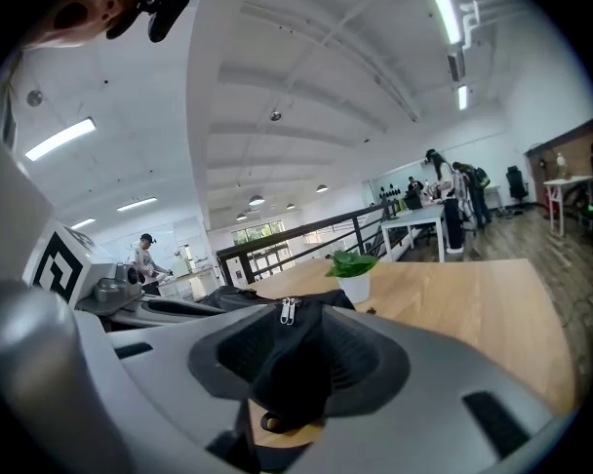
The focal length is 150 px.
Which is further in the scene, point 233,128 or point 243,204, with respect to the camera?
point 243,204

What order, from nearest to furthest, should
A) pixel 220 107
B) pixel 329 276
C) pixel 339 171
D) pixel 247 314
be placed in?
pixel 247 314 < pixel 329 276 < pixel 220 107 < pixel 339 171

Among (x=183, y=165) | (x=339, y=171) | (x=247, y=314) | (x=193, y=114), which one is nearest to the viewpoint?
(x=247, y=314)

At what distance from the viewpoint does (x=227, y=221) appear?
591.7cm

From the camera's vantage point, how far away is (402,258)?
217.9 centimetres

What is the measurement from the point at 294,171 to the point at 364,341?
6.314 metres

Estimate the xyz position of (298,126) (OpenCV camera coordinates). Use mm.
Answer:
(70, -3089, 3533)

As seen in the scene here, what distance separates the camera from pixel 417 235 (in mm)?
2757

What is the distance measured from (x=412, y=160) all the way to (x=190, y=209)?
25.995 ft

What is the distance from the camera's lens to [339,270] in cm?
40.1

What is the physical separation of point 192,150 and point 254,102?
2131mm

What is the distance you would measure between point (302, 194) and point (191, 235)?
4.966 metres

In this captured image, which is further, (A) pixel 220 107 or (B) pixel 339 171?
(B) pixel 339 171

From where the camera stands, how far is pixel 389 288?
0.426m

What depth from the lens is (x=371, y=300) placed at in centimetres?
40.0

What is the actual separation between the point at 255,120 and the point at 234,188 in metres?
3.027

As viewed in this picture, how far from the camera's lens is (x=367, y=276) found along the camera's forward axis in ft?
1.305

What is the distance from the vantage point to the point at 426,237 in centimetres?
253.1

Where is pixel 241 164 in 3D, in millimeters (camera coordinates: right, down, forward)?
(-1795, -2366, 4341)

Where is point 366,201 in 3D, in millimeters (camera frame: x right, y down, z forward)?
(2970, -1512, 5841)

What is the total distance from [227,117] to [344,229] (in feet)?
17.951

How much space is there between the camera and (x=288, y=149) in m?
4.520
